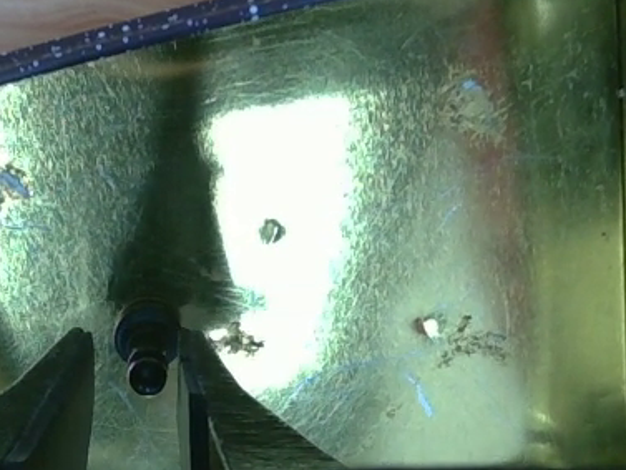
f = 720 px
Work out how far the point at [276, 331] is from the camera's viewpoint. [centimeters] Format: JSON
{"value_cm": 17.2}
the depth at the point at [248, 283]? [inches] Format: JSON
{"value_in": 6.6}
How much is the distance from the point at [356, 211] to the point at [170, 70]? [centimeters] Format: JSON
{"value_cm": 5.2}
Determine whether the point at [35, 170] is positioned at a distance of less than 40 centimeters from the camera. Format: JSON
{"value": true}
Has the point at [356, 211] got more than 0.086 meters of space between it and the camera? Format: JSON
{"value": true}
